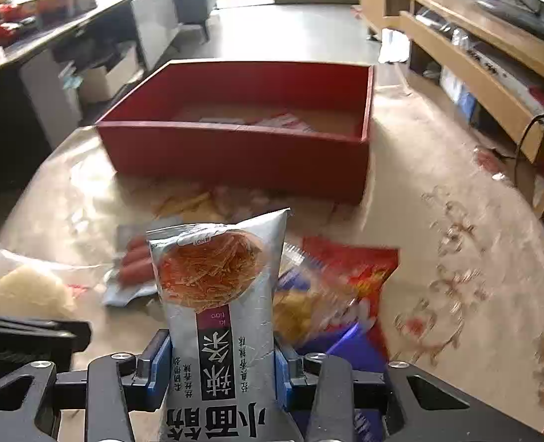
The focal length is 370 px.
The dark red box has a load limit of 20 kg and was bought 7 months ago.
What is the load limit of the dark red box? 20 kg
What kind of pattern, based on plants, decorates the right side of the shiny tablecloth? Floral
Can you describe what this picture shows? A gripper holds a silver snack packet with Chinese writing above a shiny tan tablecloth, with a dark red open box and other colourful packets behind it.
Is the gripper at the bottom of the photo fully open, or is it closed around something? Closed around a packet
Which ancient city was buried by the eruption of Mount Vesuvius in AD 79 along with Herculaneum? Pompeii
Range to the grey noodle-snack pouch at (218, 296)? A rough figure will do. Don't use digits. One hundred twenty-five millimetres
